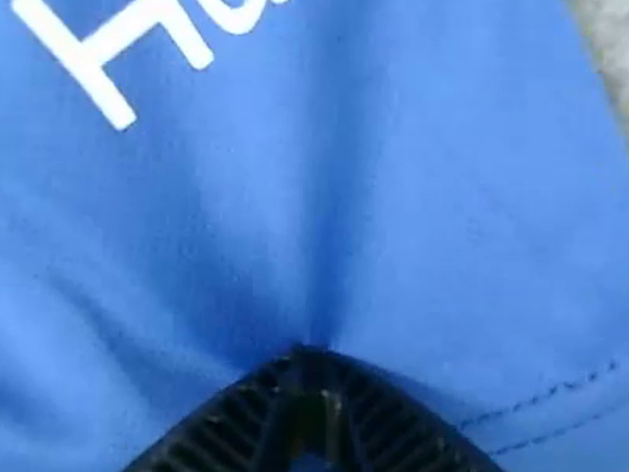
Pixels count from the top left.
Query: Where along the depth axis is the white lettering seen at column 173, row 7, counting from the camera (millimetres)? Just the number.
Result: 96
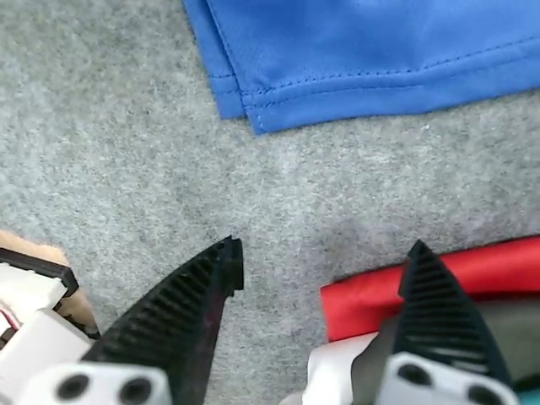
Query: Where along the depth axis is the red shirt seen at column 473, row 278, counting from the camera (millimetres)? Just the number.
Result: 166
